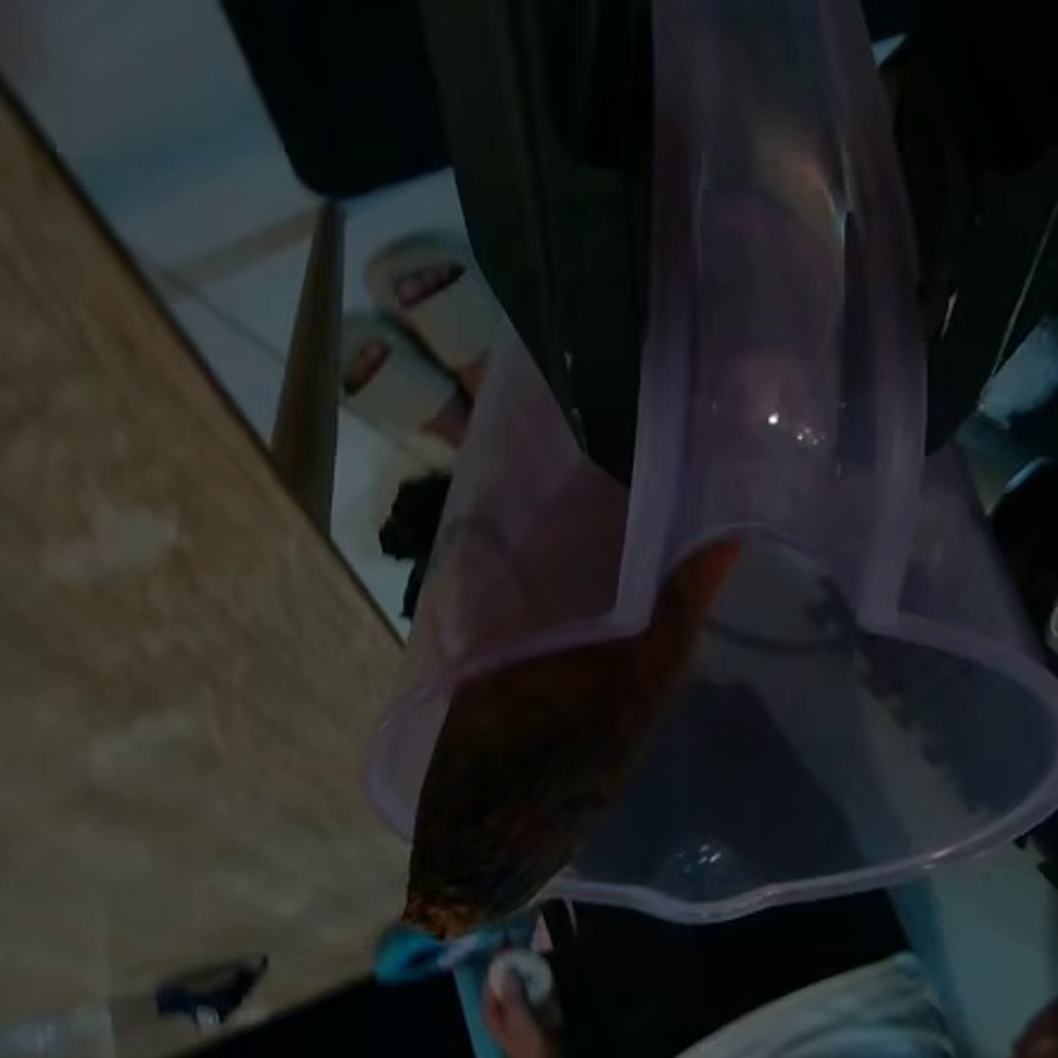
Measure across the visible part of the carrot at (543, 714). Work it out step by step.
Physical size ≈ 1.8 cm
Opposite edges: (483, 677), (630, 769)
Apparent size = √((630 - 483)² + (769 - 677)²) = 173 px
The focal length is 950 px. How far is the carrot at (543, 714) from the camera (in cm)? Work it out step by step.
Distance from the camera = focal length · physical size / apparent size = 950 · 1.8 / 173 = 9.9 cm
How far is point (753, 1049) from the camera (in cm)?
95.7
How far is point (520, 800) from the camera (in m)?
0.095
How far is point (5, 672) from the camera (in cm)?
22.6
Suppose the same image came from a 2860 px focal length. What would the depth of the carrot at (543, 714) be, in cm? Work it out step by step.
Distance from the camera = focal length · physical size / apparent size = 2860 · 1.8 / 173 = 29.8 cm
